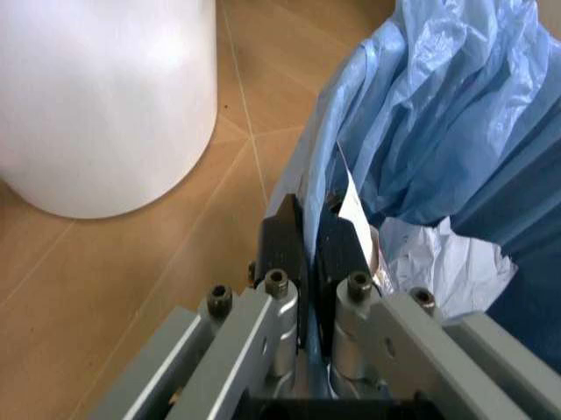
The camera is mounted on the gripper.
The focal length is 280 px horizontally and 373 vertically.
The estimated depth of the spot at pixel (494, 36) from the camera is 156 mm.
Looking at the spot at pixel (497, 202) and the spot at pixel (46, 108), the one further back is the spot at pixel (46, 108).
The spot at pixel (472, 73) has a depth from the camera of 166 mm.
The spot at pixel (474, 285) sits 215 mm from the camera.
Taking depth into account, the spot at pixel (494, 36) and the spot at pixel (532, 164) are 76 mm apart.
